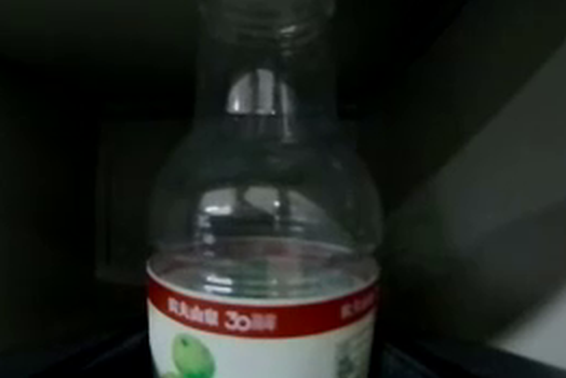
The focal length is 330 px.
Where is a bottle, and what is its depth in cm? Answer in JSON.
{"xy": [264, 206], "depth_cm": 6.8}
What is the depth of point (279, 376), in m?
0.060
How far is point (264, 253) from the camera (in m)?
0.066
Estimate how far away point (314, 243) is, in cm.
6.8
